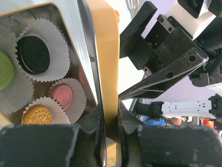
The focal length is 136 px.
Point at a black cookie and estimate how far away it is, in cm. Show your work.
Position in the image: (33, 54)
Edges: (34, 36), (34, 73)
Size in the image = 73 − 36 = 37 px
Actual size ≈ 4.6 cm
Distance = focal length × actual size / size in the image = 136 × 4.6 / 37 = 16.9 cm
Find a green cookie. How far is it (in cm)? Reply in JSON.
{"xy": [5, 70], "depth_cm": 14.6}
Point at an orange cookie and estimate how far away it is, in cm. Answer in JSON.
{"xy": [37, 115], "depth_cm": 17.8}
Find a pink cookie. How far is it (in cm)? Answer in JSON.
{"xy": [61, 96], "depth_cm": 22.6}
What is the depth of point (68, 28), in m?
0.24
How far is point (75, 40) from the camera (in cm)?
26.3
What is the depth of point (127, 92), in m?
0.20
